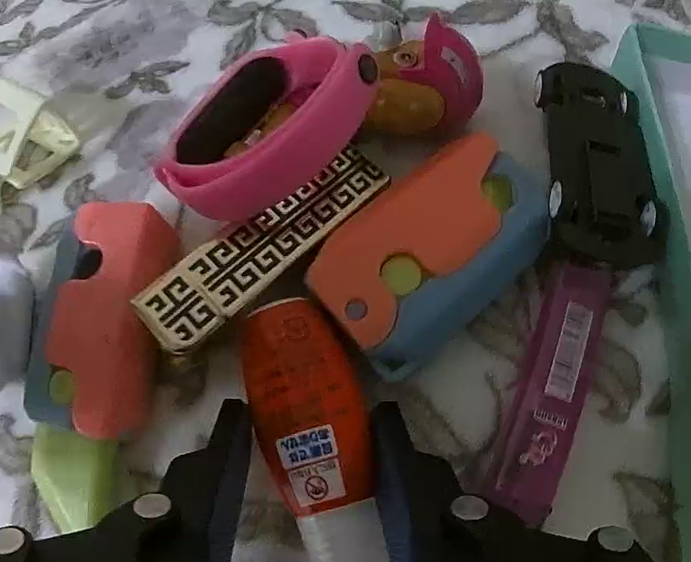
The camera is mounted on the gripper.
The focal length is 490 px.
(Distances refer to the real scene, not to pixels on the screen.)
what is distance between pixel 660,93 and pixel 173,535 My estimate is 217 millimetres.
How far is pixel 633,70 from pixel 611,358? Best guess: 96 millimetres.
Let me check the distance from pixel 154,224 to pixel 86,536. roughly 90 millimetres
Work out how far pixel 481,222 is from the camera's viewpoint. The depth is 127 millimetres.
Range to pixel 660,93? Roughly 160 millimetres.
